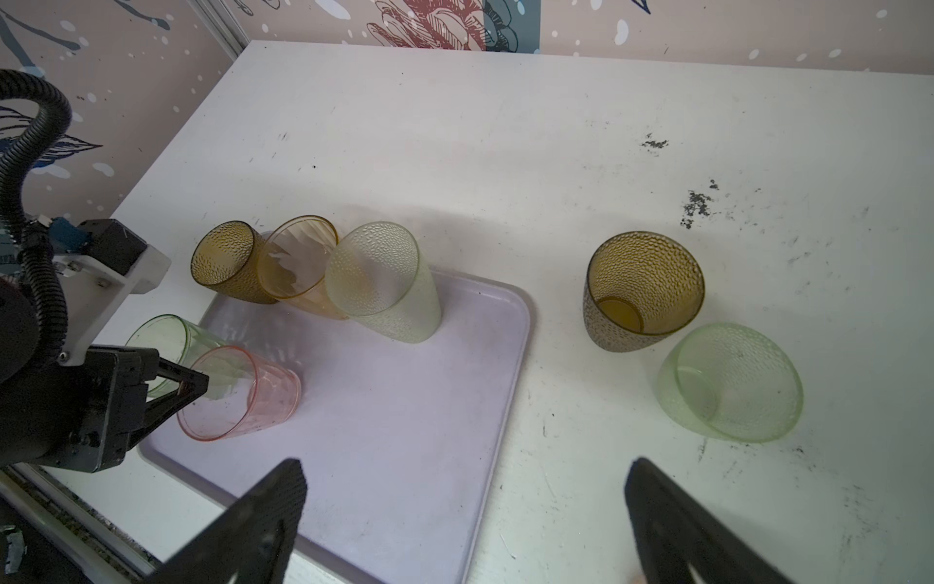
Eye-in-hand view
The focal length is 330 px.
If you stood in front of the camera looking at it, would the smooth green tumbler at (731,396) be on your right? Answer: no
To find the wide brown dimpled tumbler at (643,286) in a copy of this photo flipped top-to-bottom, should you look on the right or left? Answer: right
